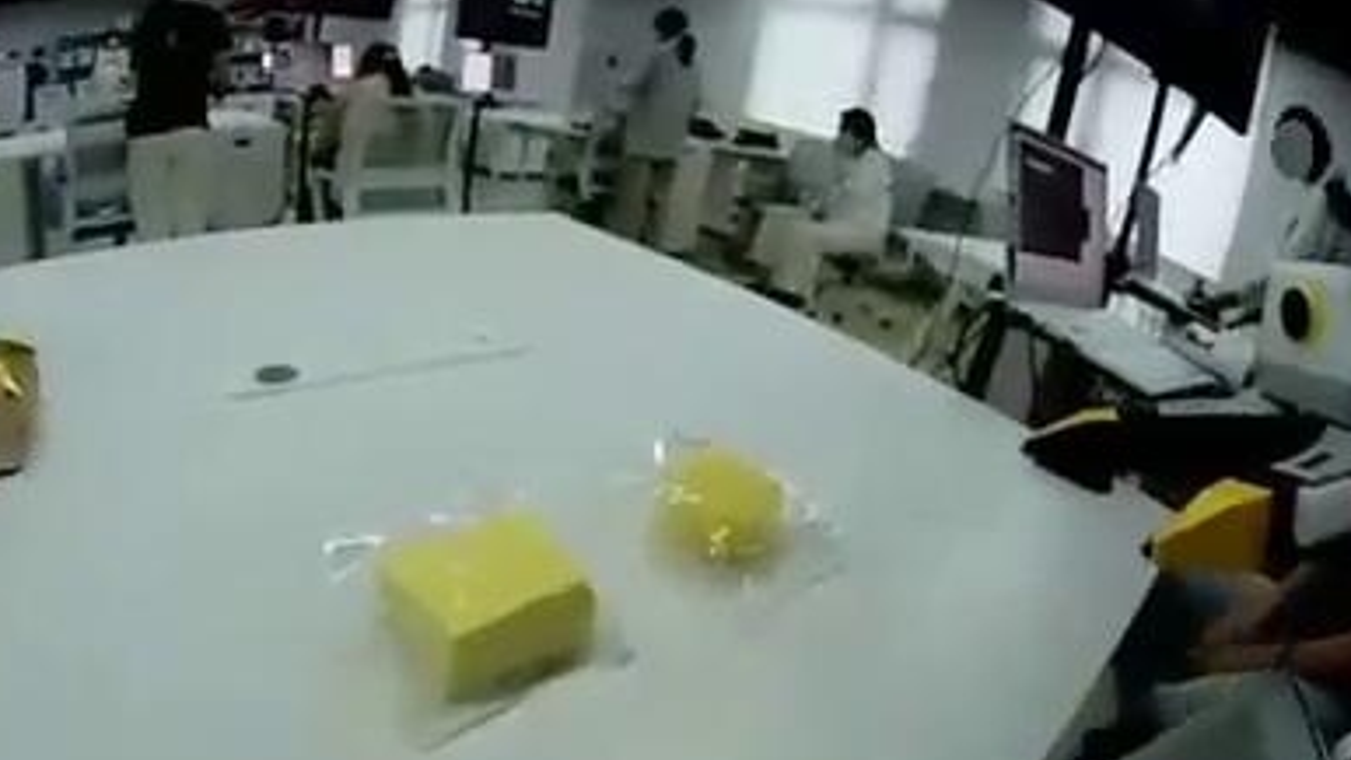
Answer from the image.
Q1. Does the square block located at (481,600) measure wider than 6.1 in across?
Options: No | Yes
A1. No

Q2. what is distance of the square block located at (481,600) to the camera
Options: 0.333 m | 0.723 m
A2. 0.333 m

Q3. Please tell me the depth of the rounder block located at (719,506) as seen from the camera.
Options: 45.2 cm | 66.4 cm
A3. 45.2 cm

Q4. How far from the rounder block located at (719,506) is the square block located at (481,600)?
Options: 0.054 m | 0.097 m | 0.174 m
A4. 0.174 m

